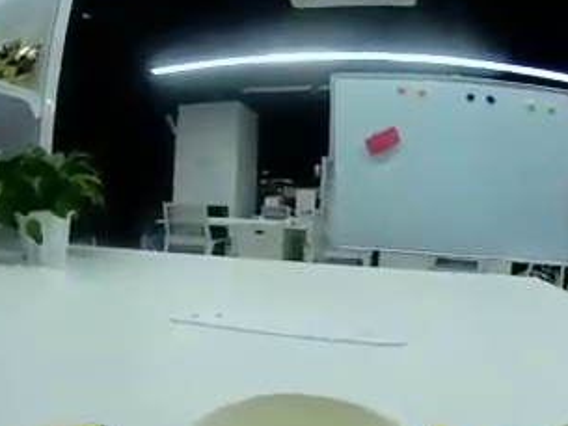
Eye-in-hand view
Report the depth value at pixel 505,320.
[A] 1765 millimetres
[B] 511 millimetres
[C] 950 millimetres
B

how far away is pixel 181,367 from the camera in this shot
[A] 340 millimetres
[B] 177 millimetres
A

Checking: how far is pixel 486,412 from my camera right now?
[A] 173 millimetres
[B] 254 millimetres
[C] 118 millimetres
B

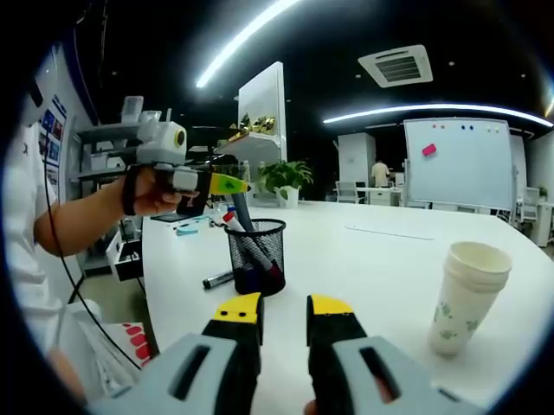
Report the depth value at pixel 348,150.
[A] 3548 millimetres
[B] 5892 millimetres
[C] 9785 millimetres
B

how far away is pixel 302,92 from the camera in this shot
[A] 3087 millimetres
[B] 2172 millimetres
A

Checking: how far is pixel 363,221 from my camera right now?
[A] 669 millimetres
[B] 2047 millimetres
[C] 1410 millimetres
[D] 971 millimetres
A

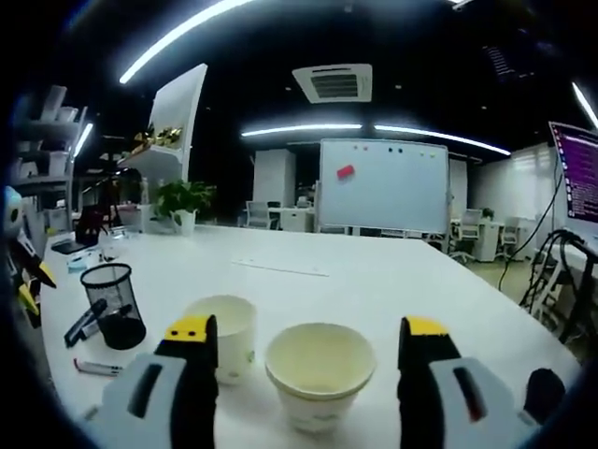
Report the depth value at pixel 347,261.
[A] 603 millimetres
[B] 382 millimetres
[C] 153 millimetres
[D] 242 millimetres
A

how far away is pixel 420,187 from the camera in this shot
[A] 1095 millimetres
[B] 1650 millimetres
A

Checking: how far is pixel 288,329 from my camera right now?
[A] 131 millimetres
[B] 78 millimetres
A

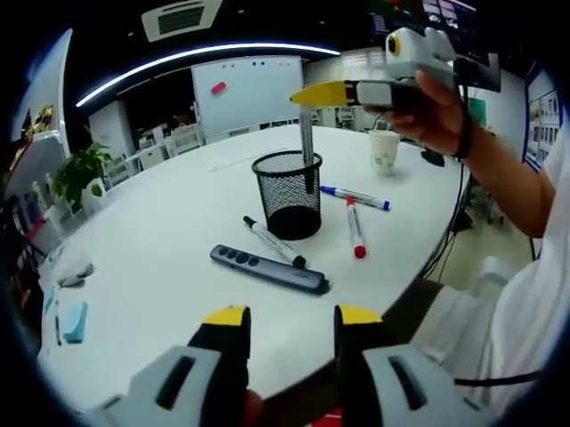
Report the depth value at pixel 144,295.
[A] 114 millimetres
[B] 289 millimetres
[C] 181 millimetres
C

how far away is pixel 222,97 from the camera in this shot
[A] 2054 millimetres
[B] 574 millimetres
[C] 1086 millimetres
C

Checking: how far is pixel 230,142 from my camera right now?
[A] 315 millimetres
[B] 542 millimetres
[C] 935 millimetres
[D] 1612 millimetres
C

